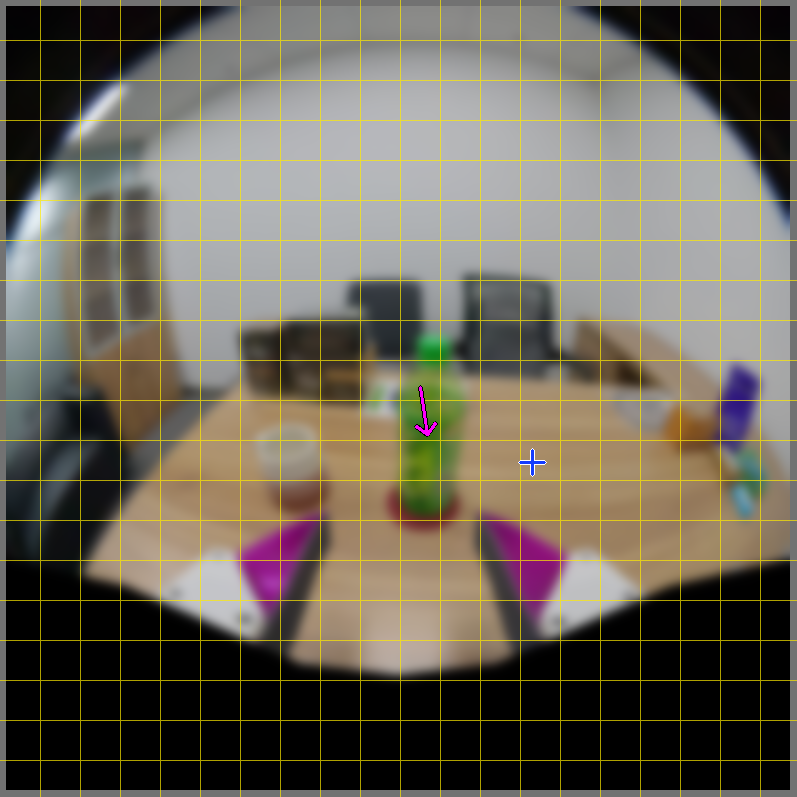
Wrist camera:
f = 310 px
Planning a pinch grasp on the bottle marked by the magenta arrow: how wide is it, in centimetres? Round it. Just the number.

6

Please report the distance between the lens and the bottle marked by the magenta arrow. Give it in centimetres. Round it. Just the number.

27

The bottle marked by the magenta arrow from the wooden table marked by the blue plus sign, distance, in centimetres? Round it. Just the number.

23

